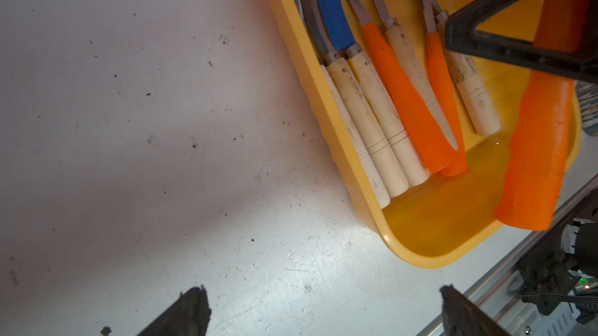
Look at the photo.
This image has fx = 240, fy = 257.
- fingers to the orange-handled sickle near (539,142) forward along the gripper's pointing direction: 3.0 in
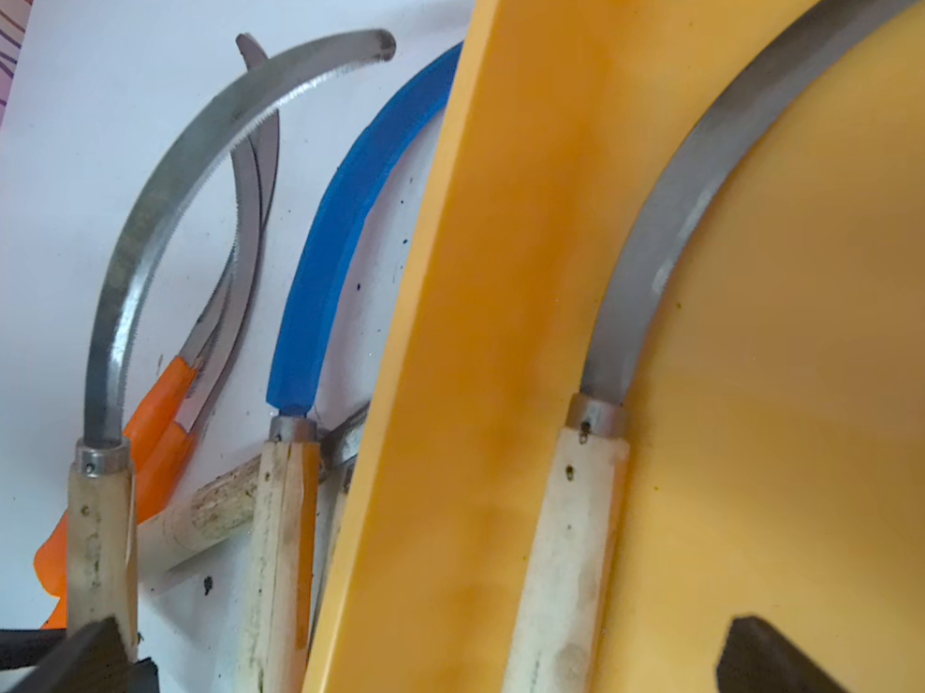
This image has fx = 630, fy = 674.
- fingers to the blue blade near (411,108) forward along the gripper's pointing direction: 7.4 in
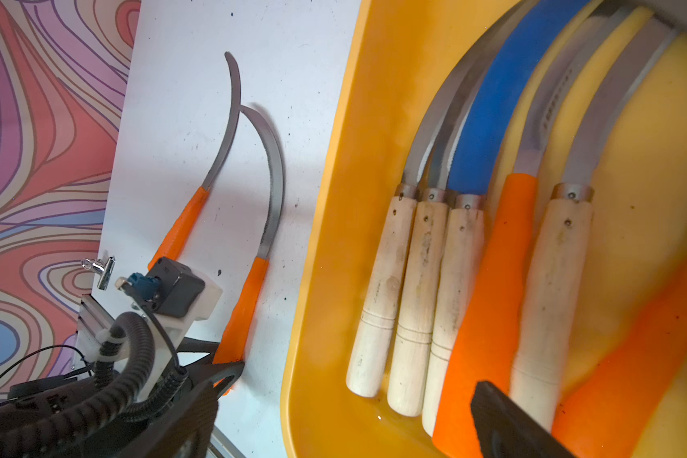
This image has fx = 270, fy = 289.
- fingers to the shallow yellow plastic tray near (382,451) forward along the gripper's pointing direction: 1.5 in
